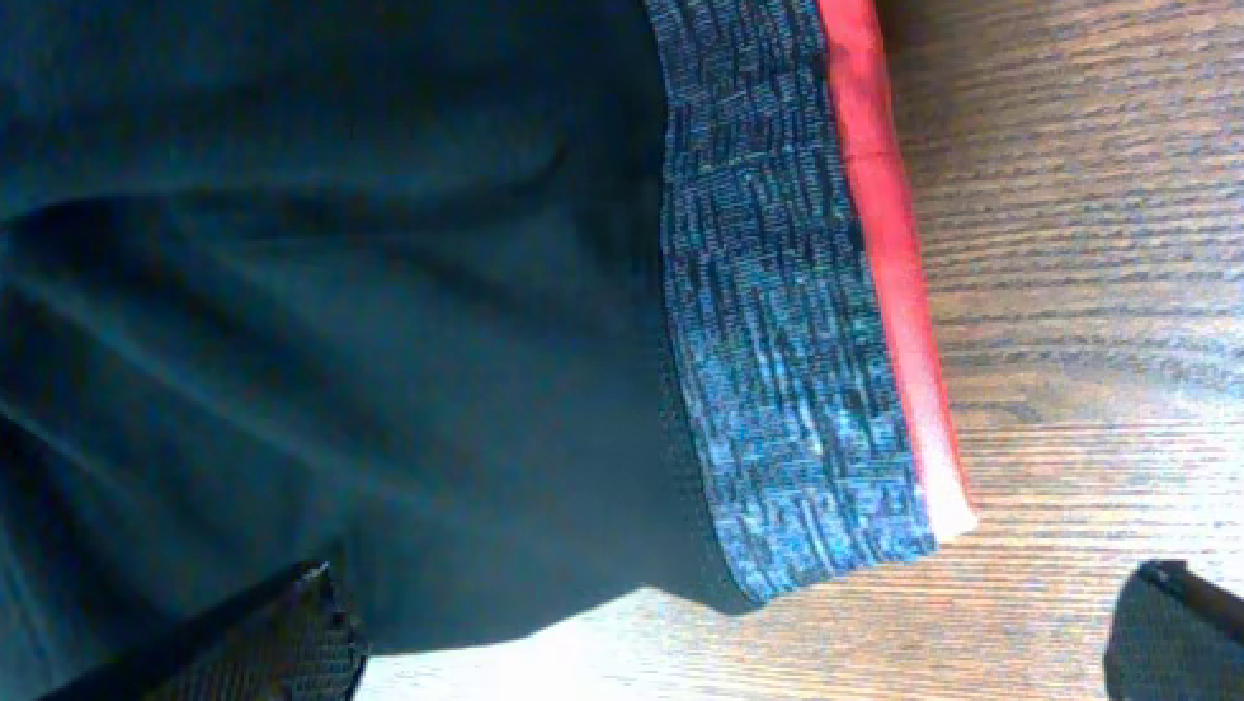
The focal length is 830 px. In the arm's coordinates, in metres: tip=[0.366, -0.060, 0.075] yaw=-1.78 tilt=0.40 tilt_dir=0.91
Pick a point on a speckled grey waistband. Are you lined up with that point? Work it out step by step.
Speckled grey waistband: pixel (793, 400)
Going straight down, the gripper lands at: (826, 455)
Gap right in the image ~ -0.006 m
Gap up in the image ~ 0.008 m
Image right, in the arm's axes = (cos(yaw), sin(yaw)) = (cos(-1.78), sin(-1.78)) = (-0.208, -0.978)
Image up, in the arm's axes = (-sin(yaw), cos(yaw)) = (0.978, -0.208)
Move = gap right * image right + gap up * image up = -0.006 * (-0.208, -0.978) + 0.008 * (0.978, -0.208) = (0.009, 0.004) m
Goal = tip + move = (0.366, -0.060) + (0.009, 0.004) = (0.375, -0.056) m
Distance to move = sqrt(0.009**2 + 0.004**2) = 0.010 m
Lined up (within 0.02 m)? 0.010 < 0.02, so yes
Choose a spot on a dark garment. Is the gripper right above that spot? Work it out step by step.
Dark garment: pixel (313, 138)
Going straight down, the gripper lands at: (826, 455)
Gap right in the image ~ -0.127 m
Gap up in the image ~ 0.047 m
Image right, in the arm's axes = (cos(yaw), sin(yaw)) = (cos(-1.78), sin(-1.78)) = (-0.208, -0.978)
Image up, in the arm's axes = (-sin(yaw), cos(yaw)) = (0.978, -0.208)
Move = gap right * image right + gap up * image up = -0.127 * (-0.208, -0.978) + 0.047 * (0.978, -0.208) = (0.072, 0.114) m
Goal = tip + move = (0.366, -0.060) + (0.072, 0.114) = (0.438, 0.054) m
Distance to move = sqrt(0.072**2 + 0.114**2) = 0.135 m
Lined up (within 0.02 m)? 0.135 >= 0.02, so no
